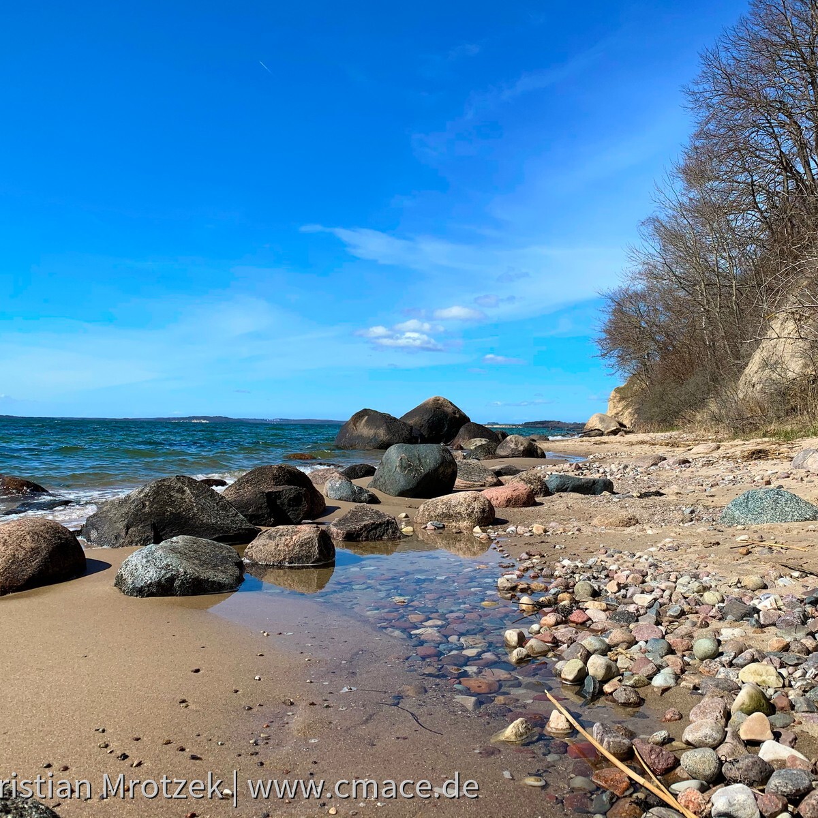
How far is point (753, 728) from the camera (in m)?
2.258
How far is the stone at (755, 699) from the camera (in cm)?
241.0
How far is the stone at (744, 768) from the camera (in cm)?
201.8
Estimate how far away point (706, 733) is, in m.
2.271
